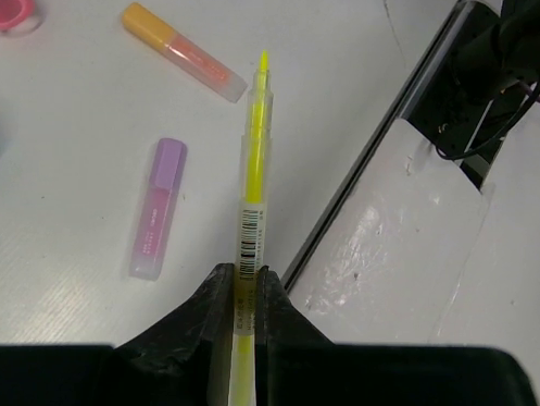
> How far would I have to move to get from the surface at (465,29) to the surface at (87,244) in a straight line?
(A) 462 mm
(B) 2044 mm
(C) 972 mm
A
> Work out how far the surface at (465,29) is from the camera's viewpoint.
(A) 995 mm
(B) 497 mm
B
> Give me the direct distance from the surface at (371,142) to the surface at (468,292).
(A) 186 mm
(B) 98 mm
A
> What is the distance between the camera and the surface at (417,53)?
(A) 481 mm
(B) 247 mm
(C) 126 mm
A
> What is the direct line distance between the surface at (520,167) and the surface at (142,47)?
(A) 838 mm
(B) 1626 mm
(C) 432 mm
C
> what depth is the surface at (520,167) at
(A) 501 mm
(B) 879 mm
A
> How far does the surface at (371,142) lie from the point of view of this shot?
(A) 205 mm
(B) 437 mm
B
